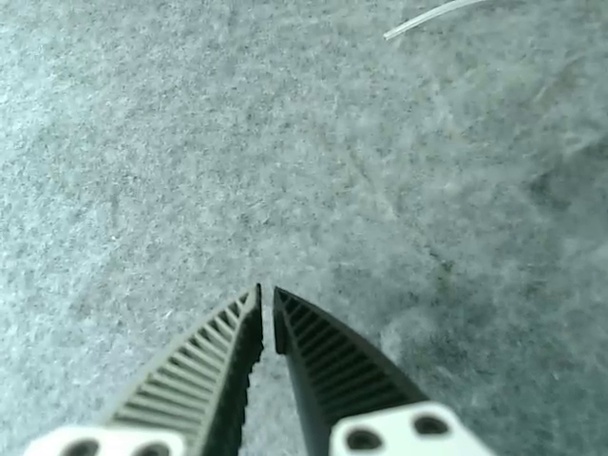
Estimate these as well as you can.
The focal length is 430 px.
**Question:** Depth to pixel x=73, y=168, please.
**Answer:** 0.202 m from the camera.

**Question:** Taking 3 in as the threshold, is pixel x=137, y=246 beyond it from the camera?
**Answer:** yes

